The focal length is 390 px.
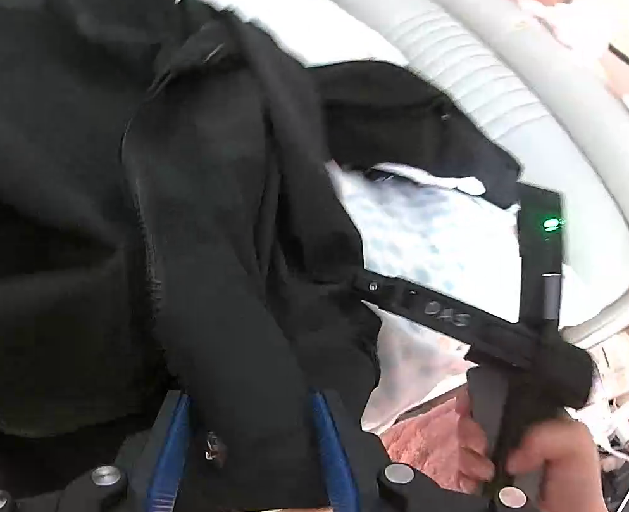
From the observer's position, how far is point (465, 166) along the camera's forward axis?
0.53 meters

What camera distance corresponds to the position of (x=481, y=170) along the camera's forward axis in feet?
1.81

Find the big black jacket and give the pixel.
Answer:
(17,210)

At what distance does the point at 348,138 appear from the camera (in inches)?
17.91

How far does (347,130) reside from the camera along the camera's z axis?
45.1 centimetres

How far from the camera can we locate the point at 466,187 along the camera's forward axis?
0.54 metres
